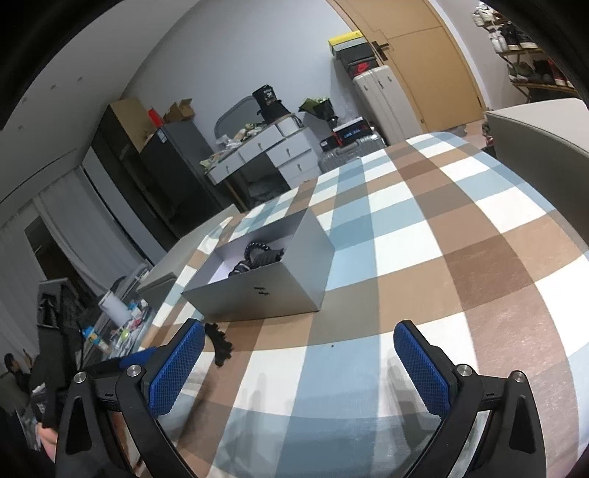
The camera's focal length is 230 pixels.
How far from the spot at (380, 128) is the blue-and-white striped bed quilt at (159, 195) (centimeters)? not visible
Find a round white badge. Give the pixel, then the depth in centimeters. no round white badge visible
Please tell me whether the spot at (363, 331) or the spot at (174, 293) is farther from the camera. the spot at (174, 293)
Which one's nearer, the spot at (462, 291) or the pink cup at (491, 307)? no pink cup in view
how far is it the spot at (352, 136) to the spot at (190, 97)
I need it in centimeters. roughly 186.7 cm
